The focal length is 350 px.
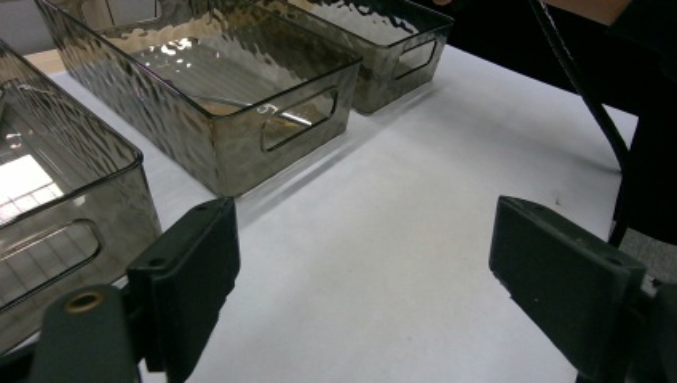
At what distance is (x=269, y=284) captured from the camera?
21.8 cm

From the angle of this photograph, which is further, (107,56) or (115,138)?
(107,56)

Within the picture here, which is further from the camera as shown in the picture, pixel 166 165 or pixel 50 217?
pixel 166 165

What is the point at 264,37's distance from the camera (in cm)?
36.3

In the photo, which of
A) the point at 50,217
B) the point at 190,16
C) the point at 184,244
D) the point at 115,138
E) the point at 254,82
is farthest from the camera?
the point at 190,16

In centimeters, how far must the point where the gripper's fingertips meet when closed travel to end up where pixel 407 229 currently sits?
16.2

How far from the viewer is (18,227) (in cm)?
14.0

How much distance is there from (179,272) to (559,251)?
7.8 cm

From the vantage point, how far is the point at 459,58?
0.529 meters

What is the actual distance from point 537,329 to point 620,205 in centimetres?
19.2

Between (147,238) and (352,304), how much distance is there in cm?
13.0

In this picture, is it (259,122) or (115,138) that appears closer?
(115,138)

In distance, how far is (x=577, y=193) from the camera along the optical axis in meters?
0.332

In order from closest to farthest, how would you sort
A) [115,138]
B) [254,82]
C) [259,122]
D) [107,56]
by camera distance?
[115,138], [259,122], [107,56], [254,82]

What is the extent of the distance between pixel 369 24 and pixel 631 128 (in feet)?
1.211

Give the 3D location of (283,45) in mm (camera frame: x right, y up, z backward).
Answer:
(-55, 148, -350)

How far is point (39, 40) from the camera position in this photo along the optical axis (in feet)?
1.196

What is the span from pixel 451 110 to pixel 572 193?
0.155m

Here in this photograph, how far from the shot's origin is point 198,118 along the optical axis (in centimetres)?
21.8

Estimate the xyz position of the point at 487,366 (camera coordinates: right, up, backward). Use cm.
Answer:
(8.8, -10.2, -20.2)

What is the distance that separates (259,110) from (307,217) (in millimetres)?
85

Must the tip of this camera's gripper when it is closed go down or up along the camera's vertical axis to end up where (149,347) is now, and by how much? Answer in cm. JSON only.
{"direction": "down", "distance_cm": 2.2}

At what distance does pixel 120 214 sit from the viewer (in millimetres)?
178

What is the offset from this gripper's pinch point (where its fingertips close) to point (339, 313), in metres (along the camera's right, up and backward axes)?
(-0.009, -0.067, -0.098)

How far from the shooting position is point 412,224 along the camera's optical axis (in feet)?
0.894

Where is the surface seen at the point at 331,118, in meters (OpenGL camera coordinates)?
(-0.006, 0.064, -0.306)

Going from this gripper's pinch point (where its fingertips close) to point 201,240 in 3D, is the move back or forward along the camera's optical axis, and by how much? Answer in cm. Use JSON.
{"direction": "back", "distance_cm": 3.9}
